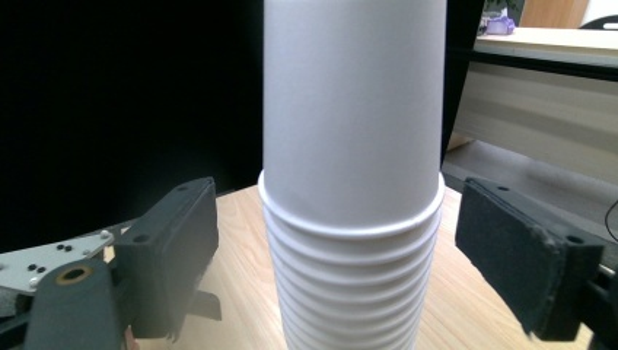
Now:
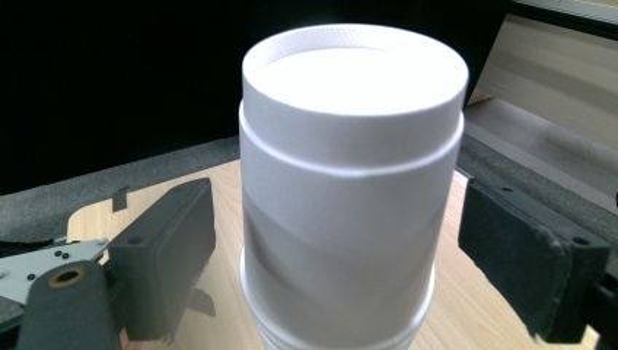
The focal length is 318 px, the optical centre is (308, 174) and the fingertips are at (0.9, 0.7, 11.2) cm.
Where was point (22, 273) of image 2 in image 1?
[23, 265]
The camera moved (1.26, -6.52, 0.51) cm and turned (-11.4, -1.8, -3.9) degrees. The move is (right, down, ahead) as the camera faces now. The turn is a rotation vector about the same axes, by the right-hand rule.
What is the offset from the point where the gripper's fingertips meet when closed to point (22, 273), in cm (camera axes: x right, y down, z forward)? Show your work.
Same point in image 1: (23, 265)
Lens distortion: small
With the camera's turn undone = (23, 265) rotated by (11.4, 1.8, 3.9) degrees = (45, 180)
Disparity in y = 180 - 273 = -93 px
Pixels from centre = 180 - 174 = 6 px
Depth = (focal length · move down - pixels from centre · move ahead) / disparity = (318 · (-6.52) - 6 · 0.51) / (-93) = (-2073.36 - 3.06) / (-93) = -2076.42 / (-93) = 22.3 cm
Right of the camera ≈ -20.2 cm
Down from the camera ≈ 7.0 cm
From the fingertips = (right, down, depth) - fingertips = (-20.2, 7.0, 22.3) - (0.9, 0.7, 11.2) = (-21.1, 6.3, 11.1) cm
If I closed now, would that point be between the fingertips? no
